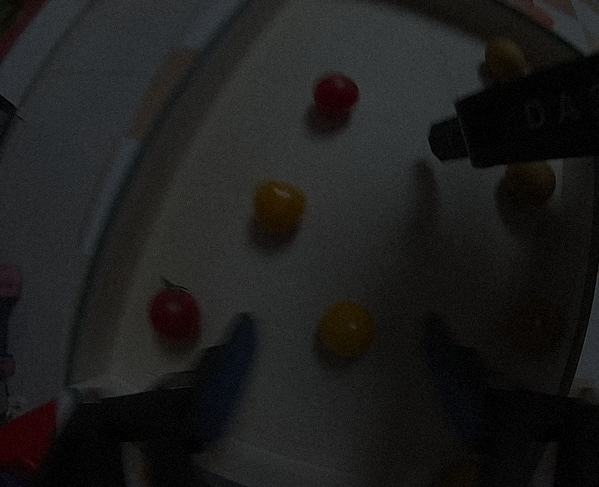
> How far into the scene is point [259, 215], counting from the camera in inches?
4.8 inches
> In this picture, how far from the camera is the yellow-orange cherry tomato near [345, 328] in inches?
4.5 inches
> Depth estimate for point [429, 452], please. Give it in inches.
4.7 inches
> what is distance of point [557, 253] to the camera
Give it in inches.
5.1 inches
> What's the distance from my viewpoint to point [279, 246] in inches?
5.4 inches
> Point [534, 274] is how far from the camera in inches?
5.2 inches
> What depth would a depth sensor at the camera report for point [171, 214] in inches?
5.6 inches
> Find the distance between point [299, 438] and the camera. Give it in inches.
4.9 inches
